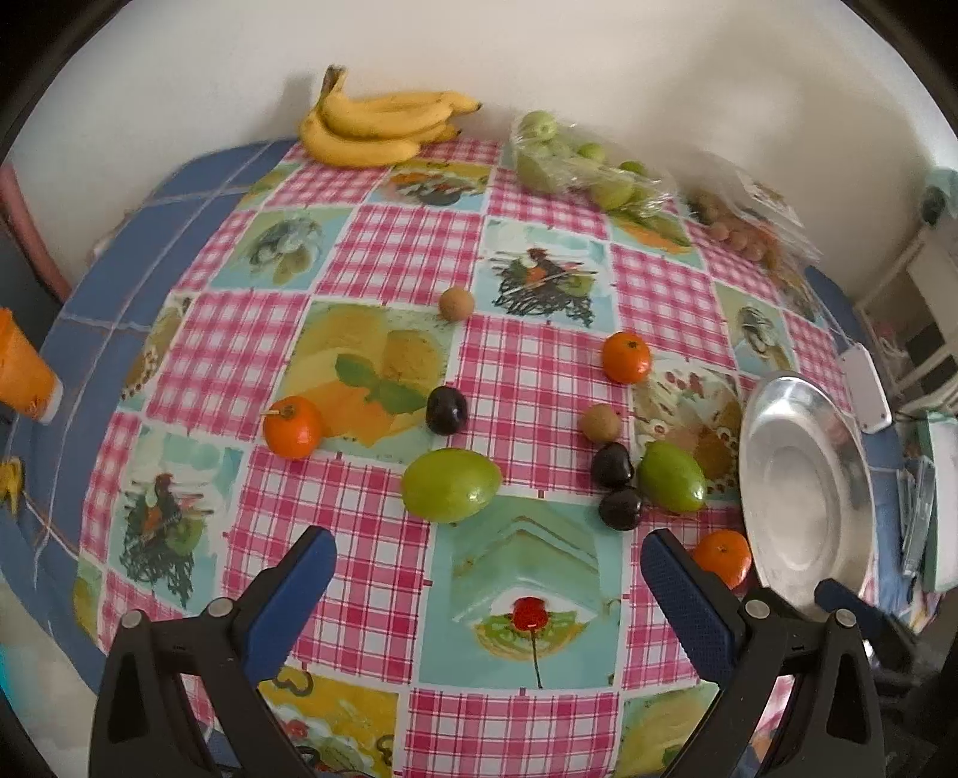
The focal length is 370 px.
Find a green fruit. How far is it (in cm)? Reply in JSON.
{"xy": [447, 485], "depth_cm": 18.3}
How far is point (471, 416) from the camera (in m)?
0.235
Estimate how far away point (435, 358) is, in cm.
24.9
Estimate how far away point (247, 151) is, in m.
0.370
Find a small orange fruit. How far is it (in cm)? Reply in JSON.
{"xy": [294, 422], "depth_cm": 18.7}
